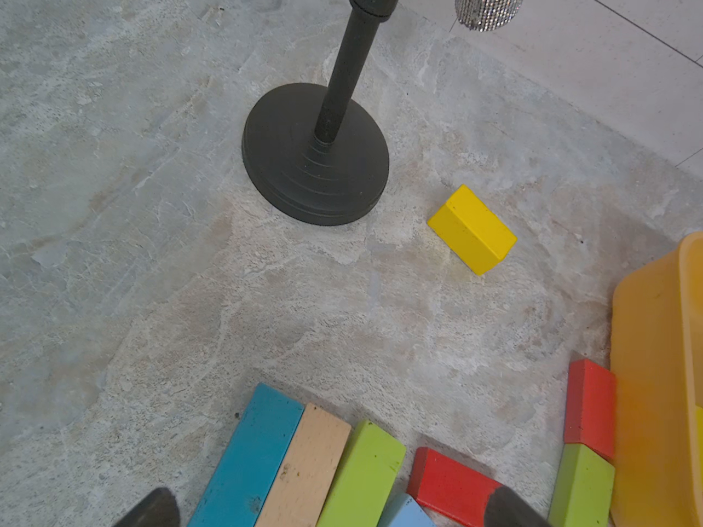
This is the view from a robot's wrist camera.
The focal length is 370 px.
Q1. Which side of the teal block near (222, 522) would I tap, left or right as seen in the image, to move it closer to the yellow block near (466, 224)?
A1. Left.

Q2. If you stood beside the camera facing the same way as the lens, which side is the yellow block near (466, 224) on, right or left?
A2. Right.

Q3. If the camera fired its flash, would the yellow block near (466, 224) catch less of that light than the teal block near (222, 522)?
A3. Yes.

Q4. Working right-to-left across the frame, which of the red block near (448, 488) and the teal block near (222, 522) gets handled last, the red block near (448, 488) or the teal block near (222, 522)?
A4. The teal block.

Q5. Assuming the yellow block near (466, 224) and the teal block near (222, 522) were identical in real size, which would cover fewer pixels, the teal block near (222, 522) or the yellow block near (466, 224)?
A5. The yellow block.

